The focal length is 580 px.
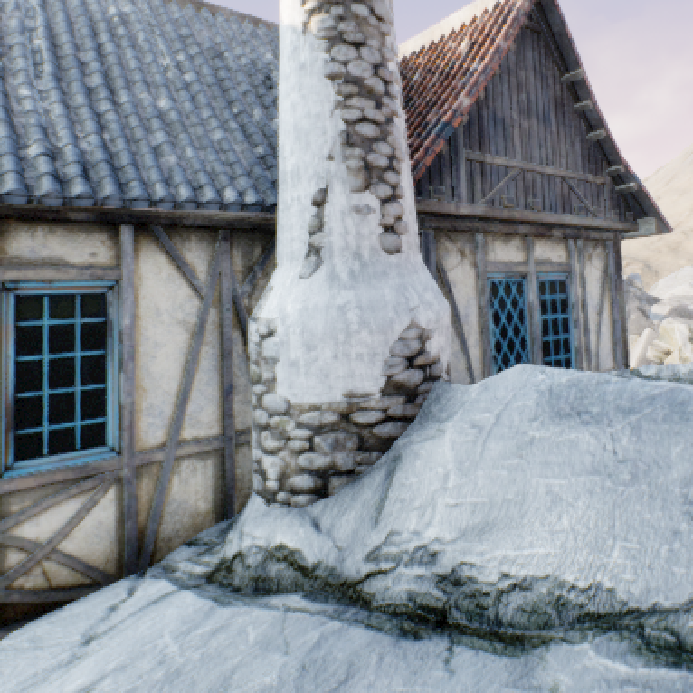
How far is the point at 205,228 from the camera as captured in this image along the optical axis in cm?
516

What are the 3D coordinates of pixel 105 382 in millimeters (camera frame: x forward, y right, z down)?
(4819, -1793, 226)

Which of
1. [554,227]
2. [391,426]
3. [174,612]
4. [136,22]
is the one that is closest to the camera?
[174,612]

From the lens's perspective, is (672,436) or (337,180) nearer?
(672,436)

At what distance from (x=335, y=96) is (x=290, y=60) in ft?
1.93

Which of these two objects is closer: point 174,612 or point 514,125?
point 174,612

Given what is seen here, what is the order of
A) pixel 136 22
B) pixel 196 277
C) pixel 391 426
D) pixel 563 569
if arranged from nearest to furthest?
pixel 563 569 < pixel 391 426 < pixel 196 277 < pixel 136 22

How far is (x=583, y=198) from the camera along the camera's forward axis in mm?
6960

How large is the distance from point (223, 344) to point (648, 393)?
344 cm

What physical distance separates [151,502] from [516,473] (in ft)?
9.65

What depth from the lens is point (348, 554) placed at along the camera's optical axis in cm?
399

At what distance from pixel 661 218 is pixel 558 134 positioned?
2.08m

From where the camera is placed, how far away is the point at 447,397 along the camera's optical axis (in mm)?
4487

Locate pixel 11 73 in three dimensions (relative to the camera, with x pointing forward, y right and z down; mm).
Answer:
(4851, -2700, -2253)

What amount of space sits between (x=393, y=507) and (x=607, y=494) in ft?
4.56

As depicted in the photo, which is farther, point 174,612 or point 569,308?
point 569,308

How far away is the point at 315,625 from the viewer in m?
3.47

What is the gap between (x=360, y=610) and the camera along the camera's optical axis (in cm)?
363

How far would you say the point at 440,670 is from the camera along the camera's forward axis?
295 cm

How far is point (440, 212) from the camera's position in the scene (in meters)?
5.54

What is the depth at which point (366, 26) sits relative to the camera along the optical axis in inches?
178

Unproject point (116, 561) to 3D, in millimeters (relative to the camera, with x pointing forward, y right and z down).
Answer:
(4950, -1670, 1551)

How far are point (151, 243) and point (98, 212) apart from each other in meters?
0.45
